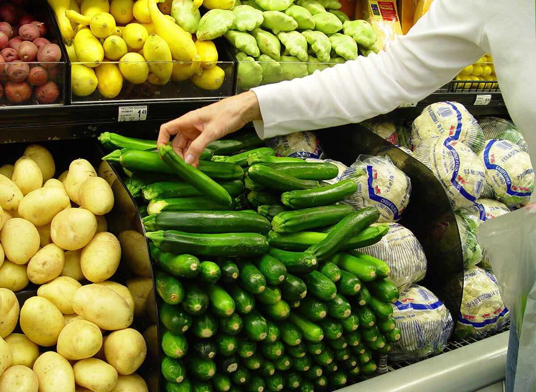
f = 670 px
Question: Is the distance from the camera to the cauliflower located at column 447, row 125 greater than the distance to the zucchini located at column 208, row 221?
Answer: Yep.

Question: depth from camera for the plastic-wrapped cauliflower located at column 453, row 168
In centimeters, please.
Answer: It's about 131.7 cm away.

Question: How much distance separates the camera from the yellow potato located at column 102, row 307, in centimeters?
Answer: It's about 96.1 cm away.

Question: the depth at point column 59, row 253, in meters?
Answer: Roughly 1.024 m from the viewpoint.

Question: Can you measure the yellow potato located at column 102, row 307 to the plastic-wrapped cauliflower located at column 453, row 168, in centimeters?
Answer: 73.1 cm or so.

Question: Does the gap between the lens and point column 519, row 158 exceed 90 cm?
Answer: Yep.

